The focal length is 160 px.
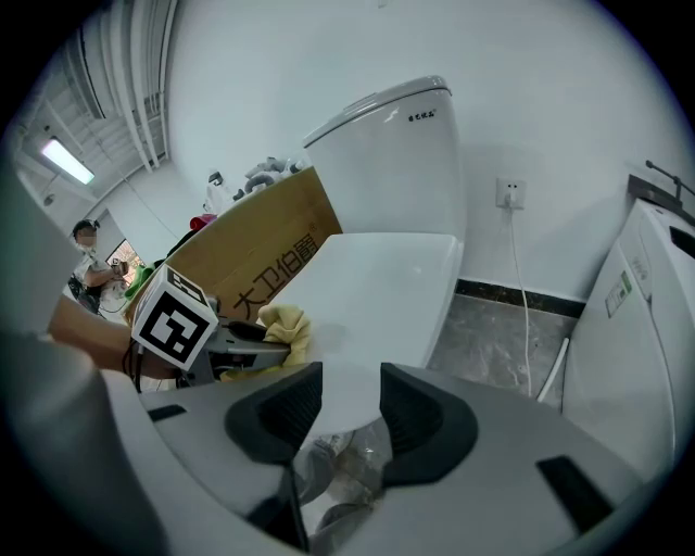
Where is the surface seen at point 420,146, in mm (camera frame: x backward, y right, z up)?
(-236, 129, 247)

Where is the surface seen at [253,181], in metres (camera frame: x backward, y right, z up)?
(-0.502, -0.358, 0.368)

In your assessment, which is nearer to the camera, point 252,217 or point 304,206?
point 252,217

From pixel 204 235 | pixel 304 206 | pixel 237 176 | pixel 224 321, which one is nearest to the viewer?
pixel 224 321

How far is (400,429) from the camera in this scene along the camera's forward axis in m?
0.07

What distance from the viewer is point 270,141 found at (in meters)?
0.63

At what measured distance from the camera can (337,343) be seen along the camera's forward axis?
25.3cm

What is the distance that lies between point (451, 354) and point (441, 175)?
0.58 metres

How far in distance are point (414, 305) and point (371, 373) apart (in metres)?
0.12

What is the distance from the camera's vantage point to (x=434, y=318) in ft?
0.69

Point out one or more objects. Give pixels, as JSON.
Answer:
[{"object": "wall socket", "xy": [509, 194]}]

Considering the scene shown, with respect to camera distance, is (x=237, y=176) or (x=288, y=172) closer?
(x=288, y=172)

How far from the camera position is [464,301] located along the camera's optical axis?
0.64m

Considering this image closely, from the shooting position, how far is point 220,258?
0.36m

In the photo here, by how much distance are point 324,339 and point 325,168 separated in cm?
42.0

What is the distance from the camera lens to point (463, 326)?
0.57 meters

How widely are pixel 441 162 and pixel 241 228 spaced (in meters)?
0.49

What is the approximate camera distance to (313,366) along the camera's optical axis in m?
0.10
